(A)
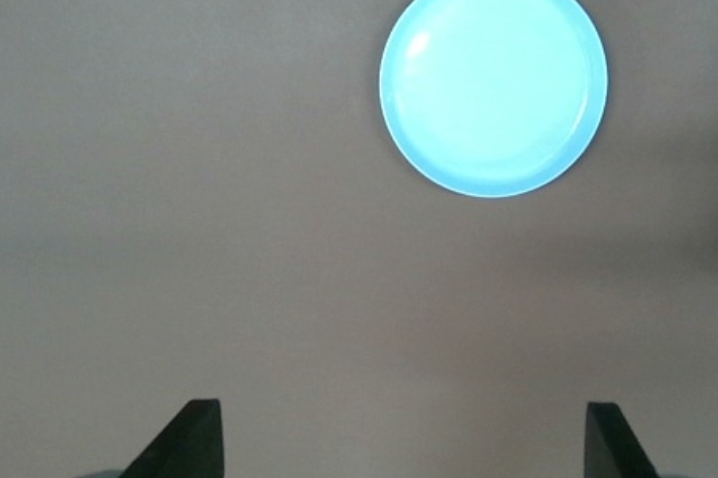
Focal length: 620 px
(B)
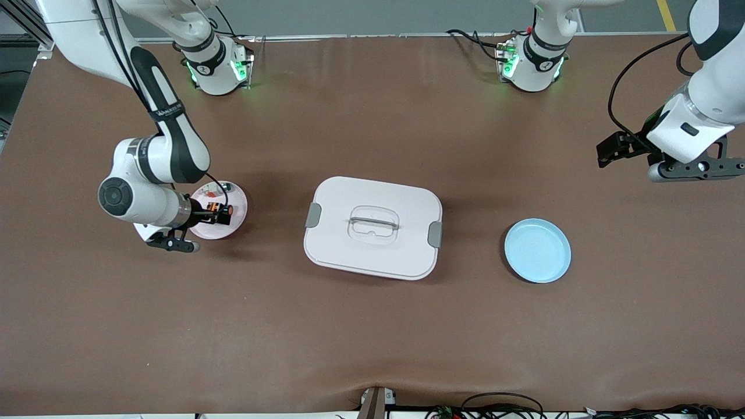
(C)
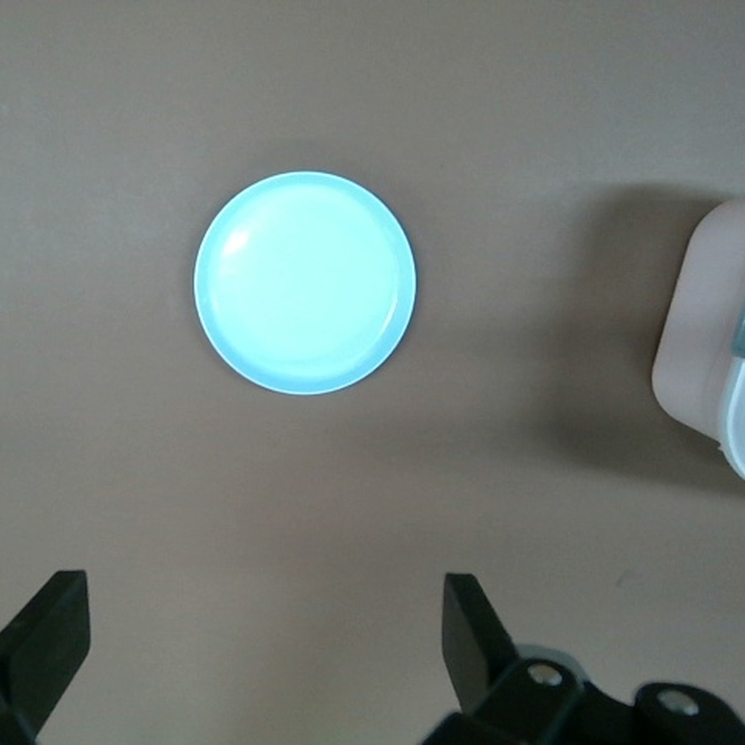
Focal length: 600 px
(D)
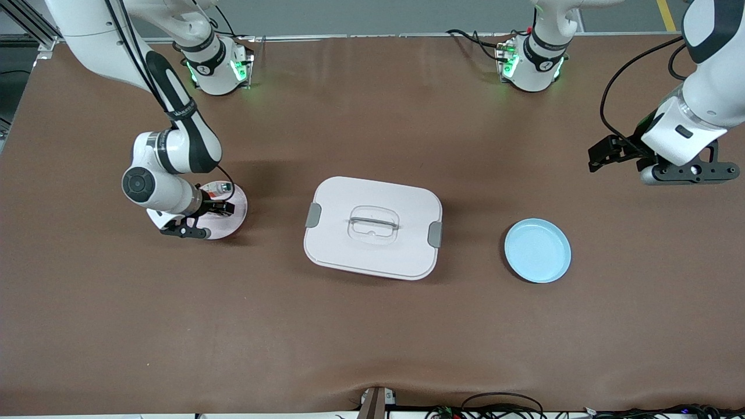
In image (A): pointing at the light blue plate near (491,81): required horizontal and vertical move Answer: Right 0.051 m, up 0.133 m
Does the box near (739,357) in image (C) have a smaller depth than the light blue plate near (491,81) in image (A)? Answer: Yes
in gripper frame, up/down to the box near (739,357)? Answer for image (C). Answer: Up 0.056 m
